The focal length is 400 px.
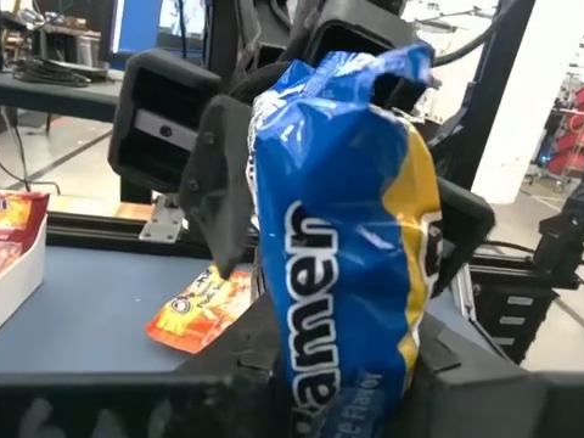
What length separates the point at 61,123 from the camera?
4.159 m

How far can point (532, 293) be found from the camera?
2.137ft

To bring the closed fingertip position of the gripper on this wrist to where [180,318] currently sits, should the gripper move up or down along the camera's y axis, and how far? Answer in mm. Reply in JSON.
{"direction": "down", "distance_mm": 78}

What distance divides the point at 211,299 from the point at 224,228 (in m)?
0.293

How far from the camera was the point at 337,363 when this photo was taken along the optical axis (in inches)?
2.39

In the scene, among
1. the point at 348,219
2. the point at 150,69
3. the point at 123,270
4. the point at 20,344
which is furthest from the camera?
the point at 123,270

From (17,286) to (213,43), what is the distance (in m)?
0.346

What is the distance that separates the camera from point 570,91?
370.0 centimetres

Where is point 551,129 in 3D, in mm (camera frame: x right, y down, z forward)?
(2596, -893, 3919)

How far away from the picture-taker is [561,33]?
129.43 inches

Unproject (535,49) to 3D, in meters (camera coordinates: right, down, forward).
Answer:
(2.063, -1.435, 3.318)

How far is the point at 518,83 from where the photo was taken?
3.427 m

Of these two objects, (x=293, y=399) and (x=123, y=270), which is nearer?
(x=293, y=399)

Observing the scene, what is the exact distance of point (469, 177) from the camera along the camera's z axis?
0.568 m

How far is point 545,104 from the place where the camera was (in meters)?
3.527

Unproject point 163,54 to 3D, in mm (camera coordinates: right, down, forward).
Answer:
(-58, -75, 178)

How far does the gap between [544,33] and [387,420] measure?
414.1 centimetres

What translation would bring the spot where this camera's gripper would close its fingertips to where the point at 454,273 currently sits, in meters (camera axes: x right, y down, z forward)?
(0.074, 0.008, 0.094)

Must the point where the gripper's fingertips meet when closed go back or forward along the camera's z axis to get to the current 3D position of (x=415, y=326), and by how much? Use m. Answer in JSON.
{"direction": "back", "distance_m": 0.047}

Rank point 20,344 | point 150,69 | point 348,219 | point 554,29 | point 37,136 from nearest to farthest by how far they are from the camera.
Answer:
point 348,219
point 150,69
point 20,344
point 554,29
point 37,136

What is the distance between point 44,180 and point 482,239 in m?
3.158

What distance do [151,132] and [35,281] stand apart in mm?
346

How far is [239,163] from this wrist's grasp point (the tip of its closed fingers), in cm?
6.8

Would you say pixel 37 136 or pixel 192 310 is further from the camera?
pixel 37 136

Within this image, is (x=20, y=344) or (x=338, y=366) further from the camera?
(x=20, y=344)

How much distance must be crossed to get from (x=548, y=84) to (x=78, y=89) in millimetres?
3849

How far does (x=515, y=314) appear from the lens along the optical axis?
0.662 meters
